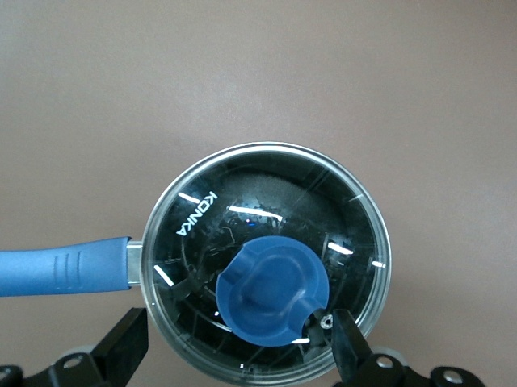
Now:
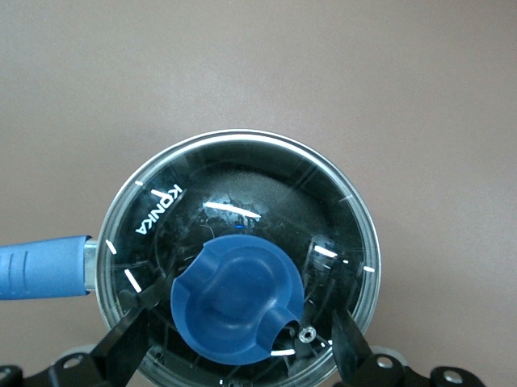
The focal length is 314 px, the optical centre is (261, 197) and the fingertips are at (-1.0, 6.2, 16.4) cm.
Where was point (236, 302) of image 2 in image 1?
[269, 293]
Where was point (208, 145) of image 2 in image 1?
[238, 156]
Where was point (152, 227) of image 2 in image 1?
[191, 229]
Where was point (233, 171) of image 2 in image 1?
[260, 178]
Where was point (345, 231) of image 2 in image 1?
[359, 231]
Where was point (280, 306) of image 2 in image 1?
[308, 296]
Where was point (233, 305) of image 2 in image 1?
[266, 296]
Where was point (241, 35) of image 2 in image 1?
[257, 48]
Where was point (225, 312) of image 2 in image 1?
[260, 302]
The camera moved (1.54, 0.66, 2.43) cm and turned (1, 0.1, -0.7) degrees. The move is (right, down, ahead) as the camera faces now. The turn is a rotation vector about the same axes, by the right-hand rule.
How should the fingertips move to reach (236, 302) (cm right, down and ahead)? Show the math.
Same point in image 1: (269, 293)
Lens distortion: small
With the camera's turn undone = (269, 293) rotated by (-1, -0.1, 0.7) degrees = (267, 299)
Disparity in x = 267 - 236 = 31 px
Pixels from centre = 267 - 261 = 6 px
Depth = (focal length * move right - pixels from centre * move ahead) / disparity = (314 * 1.54 - 6 * 2.43) / 31 = (483.56 - 14.58) / 31 = 468.98 / 31 = 15.1 cm
Right of the camera = (x - centre x) * depth / focal length = (236 - 261) * 15.1 / 314 = -1.2 cm
Down from the camera = (y - centre y) * depth / focal length = (302 - 197) * 15.1 / 314 = 5.0 cm
From the fingertips = (right, down, depth) - fingertips = (-1.2, 5.0, 15.1) - (-1.0, 6.2, 16.4) = (-0.2, -1.2, -1.3) cm
Between the fingers? maybe
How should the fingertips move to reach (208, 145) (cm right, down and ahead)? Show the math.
Same point in image 1: (238, 156)
Lens distortion: small
With the camera's turn undone = (238, 156) rotated by (-1, -0.1, 0.7) degrees = (238, 161)
Disparity in x = 238 - 208 = 30 px
Pixels from centre = 238 - 261 = -23 px
Depth = (focal length * move right - pixels from centre * move ahead) / disparity = (314 * 1.54 - (-23) * 2.43) / 30 = (483.56 - (-55.89)) / 30 = 539.45 / 30 = 18.0 cm
Right of the camera = (x - centre x) * depth / focal length = (208 - 261) * 18.0 / 314 = -3.0 cm
Down from the camera = (y - centre y) * depth / focal length = (145 - 197) * 18.0 / 314 = -3.0 cm
From the fingertips = (right, down, depth) - fingertips = (-3.0, -3.0, 18.0) - (-1.0, 6.2, 16.4) = (-2.0, -9.2, 1.6) cm
Between the fingers? no
